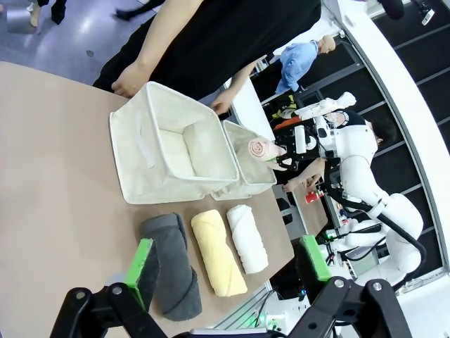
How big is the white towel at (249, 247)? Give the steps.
Real size ≈ 21.3 cm
Endpoints: (236, 206), (258, 272)
Size in pixels = √((258 - 236)² + (272 - 206)²) = 70 px
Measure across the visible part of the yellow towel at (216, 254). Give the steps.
Real size ≈ 6.8 cm
Endpoints: (203, 259), (230, 250)
Size in pixels = √((230 - 203)² + (259 - 250)²) = 28 px
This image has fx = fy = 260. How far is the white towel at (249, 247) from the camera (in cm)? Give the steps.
Depth = focal length · real size / size in pixels = 260 · 21.3 / 70 = 79.1 cm
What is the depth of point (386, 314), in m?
0.07
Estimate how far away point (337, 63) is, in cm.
474.1
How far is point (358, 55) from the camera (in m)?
4.49
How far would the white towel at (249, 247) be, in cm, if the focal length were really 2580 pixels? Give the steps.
Depth = focal length · real size / size in pixels = 2580 · 21.3 / 70 = 785.1 cm
